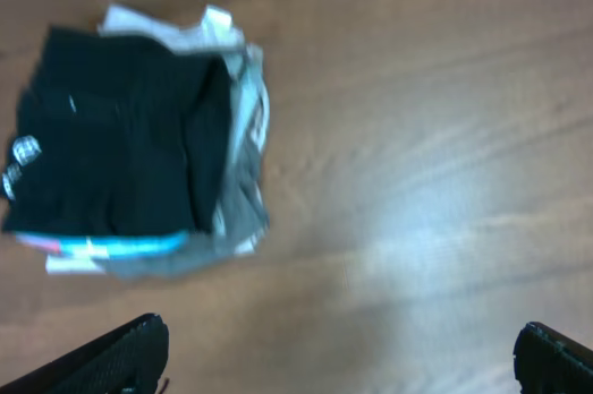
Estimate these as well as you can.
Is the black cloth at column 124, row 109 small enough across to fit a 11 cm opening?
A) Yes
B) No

B)

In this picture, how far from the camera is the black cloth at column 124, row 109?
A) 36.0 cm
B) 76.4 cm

A)

